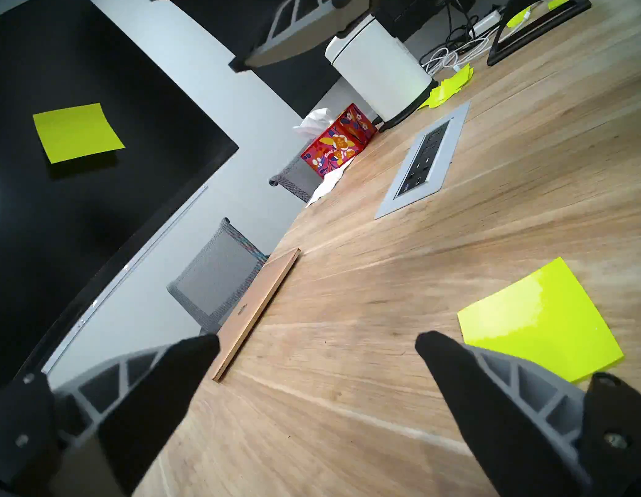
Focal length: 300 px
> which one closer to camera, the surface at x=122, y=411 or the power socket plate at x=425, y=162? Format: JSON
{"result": "surface at x=122, y=411"}
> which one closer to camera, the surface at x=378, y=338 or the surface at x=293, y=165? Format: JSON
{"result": "surface at x=378, y=338"}
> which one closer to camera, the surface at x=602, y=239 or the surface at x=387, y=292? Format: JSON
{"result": "surface at x=602, y=239"}
